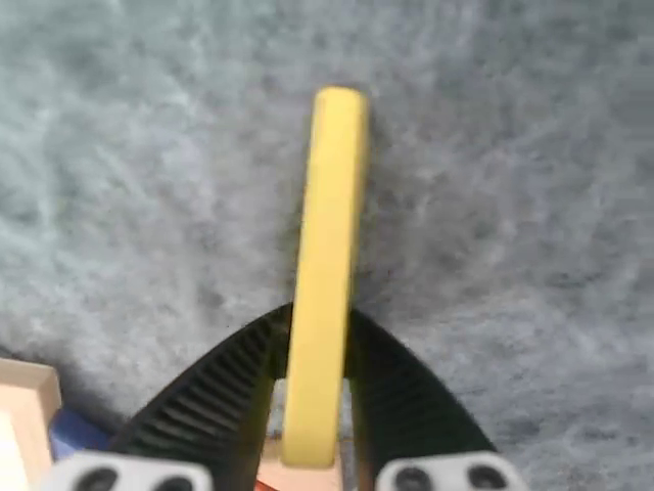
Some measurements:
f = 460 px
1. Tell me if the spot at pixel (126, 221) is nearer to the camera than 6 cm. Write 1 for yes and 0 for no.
0
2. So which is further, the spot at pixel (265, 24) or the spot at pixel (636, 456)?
the spot at pixel (636, 456)
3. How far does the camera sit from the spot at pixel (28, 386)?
12.4 cm
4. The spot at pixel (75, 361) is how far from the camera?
13.3 cm
